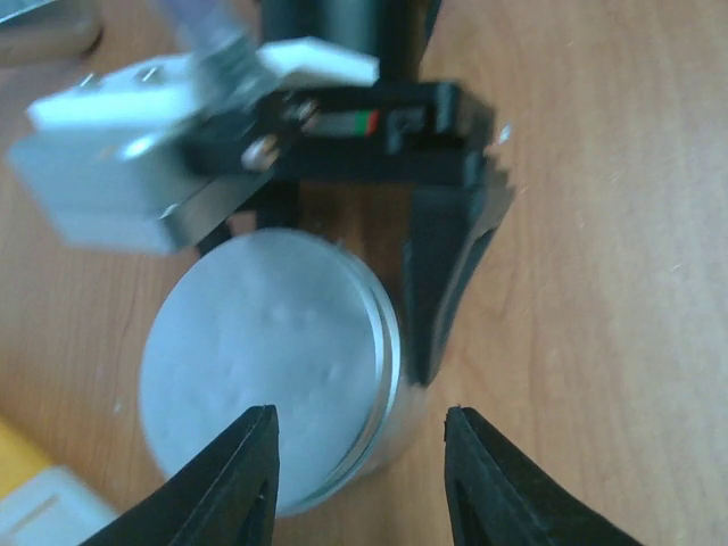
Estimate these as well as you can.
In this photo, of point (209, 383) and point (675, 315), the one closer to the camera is point (209, 383).
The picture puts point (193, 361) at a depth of 14 centimetres.
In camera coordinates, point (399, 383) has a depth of 14 centimetres.
